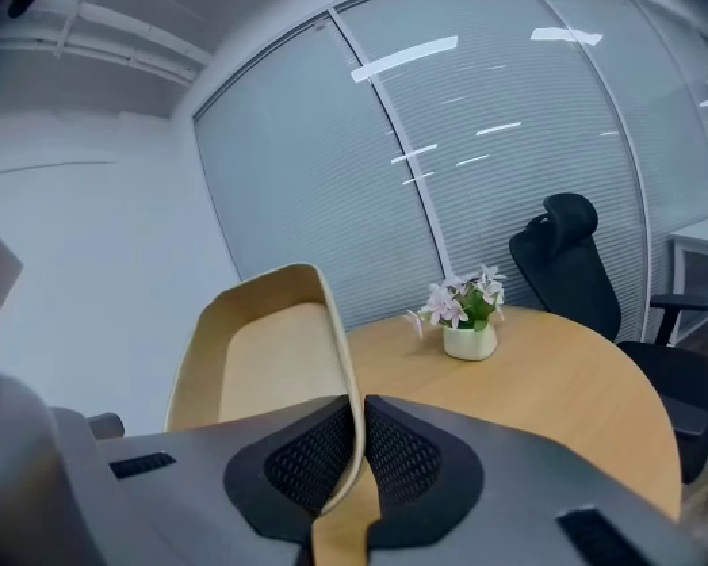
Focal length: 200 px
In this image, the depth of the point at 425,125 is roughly 65.6 centimetres.
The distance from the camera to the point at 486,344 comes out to 37.3 centimetres.
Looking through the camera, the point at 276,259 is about 98.7 centimetres away.
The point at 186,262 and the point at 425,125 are 129.3 centimetres apart.
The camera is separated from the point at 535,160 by 55.6 centimetres.
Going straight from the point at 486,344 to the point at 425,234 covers 51.5 centimetres.
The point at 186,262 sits 93.0 centimetres from the camera.
